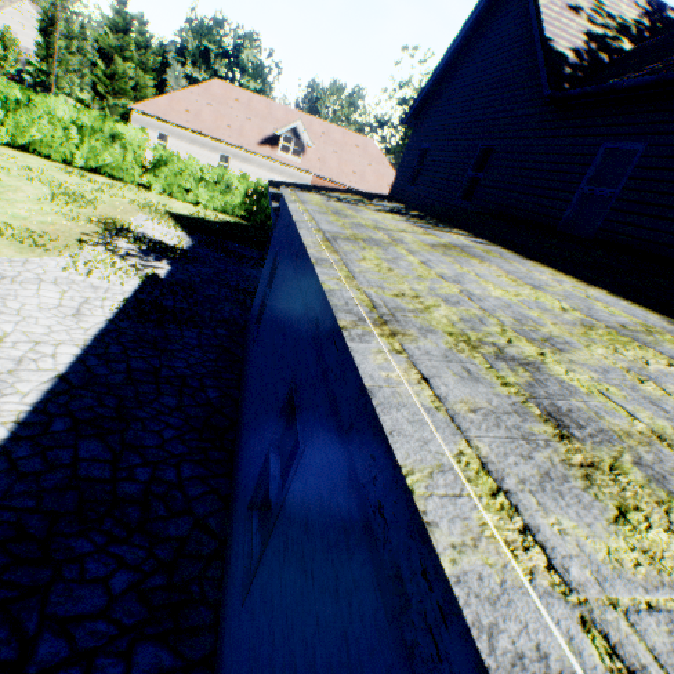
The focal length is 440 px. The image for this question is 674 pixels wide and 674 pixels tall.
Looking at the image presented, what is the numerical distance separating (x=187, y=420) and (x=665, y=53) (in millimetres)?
10960

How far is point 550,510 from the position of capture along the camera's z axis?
1.14 m

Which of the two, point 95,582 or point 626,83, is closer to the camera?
point 95,582

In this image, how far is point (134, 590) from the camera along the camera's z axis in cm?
399

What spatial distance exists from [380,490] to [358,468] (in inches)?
9.5

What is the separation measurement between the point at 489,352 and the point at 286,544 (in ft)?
5.33

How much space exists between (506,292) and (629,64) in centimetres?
914

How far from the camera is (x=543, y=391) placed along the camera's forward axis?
5.96ft

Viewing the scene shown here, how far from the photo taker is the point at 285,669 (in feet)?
6.67

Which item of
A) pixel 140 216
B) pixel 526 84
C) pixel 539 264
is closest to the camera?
pixel 539 264

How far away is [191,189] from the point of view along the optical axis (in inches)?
998

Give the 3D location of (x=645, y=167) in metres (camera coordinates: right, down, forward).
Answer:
(4.78, -2.60, 7.45)

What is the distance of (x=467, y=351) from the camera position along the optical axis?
211cm

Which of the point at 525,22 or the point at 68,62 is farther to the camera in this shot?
the point at 68,62

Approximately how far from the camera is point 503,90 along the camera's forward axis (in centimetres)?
1266

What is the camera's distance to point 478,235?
6.41 meters

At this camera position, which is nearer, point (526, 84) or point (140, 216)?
point (526, 84)

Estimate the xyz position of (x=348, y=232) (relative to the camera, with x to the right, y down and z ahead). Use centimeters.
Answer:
(12, -114, 501)

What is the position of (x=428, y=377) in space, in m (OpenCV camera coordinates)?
(0.36, 0.17, 1.77)

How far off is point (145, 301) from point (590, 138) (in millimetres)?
9838

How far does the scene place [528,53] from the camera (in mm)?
11976

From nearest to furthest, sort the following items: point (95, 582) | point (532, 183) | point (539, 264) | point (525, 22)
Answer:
point (95, 582) → point (539, 264) → point (532, 183) → point (525, 22)

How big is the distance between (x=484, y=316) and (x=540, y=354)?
0.52 metres
